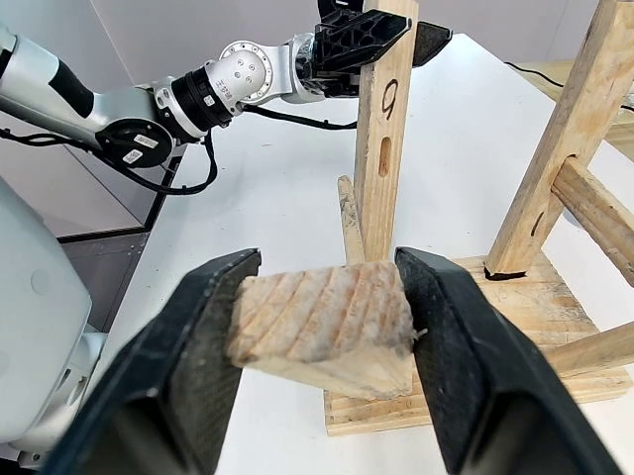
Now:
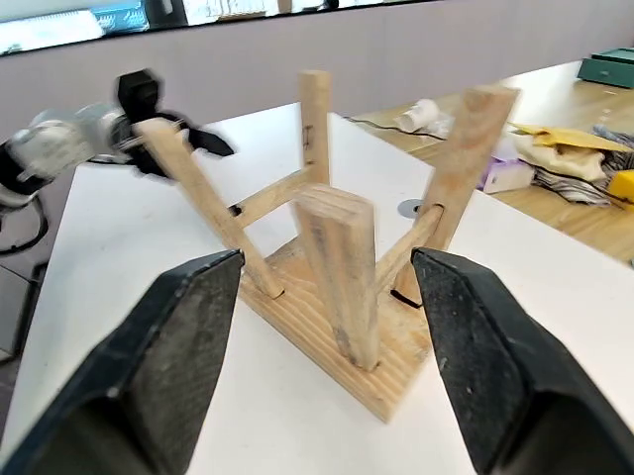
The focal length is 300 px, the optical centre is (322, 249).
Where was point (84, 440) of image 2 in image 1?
on the gripper
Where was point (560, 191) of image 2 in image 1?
out of view
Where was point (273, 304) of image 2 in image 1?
hidden
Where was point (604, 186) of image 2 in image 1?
out of view
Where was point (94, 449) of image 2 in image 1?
on the gripper
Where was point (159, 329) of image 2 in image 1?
on the gripper
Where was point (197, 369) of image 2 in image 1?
on the gripper
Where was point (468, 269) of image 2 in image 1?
on the gripper
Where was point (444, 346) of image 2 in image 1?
on the gripper
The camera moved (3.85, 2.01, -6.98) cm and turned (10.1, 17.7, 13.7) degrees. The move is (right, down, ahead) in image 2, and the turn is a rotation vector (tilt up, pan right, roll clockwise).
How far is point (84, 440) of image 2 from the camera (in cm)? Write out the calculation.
Same point in image 1: it moves with the camera, so can't triangulate
Depth ≈ 4.7 cm
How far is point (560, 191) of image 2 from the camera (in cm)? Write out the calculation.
Same point in image 1: out of view, so can't triangulate
Depth ≈ 53.4 cm
